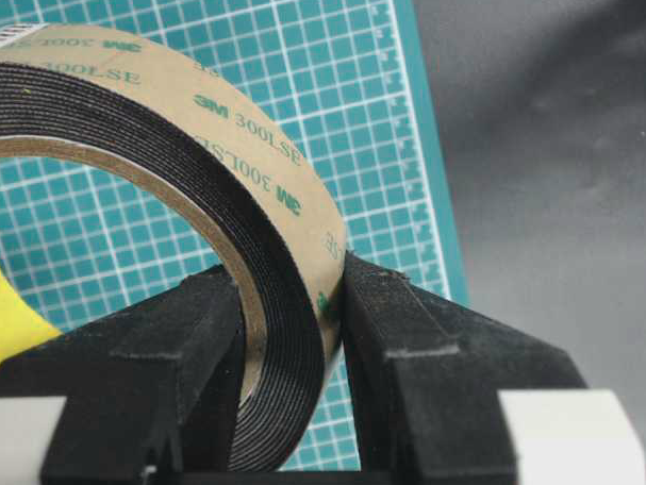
farther from lens, the spot at pixel x=254, y=214 or the spot at pixel x=524, y=260	spot at pixel x=524, y=260
camera range to the spot at pixel x=216, y=37 (centimetres)	29
depth to the spot at pixel x=72, y=15 (centimetres)	29
